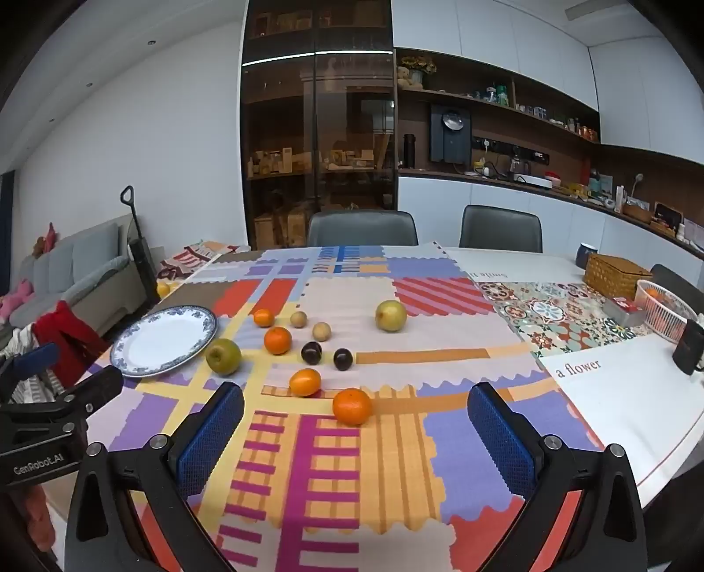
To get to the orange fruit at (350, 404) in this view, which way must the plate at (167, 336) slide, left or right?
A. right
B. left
A
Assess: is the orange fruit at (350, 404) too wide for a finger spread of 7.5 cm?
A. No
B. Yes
A
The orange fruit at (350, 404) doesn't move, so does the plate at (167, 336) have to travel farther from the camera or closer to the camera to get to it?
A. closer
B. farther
A
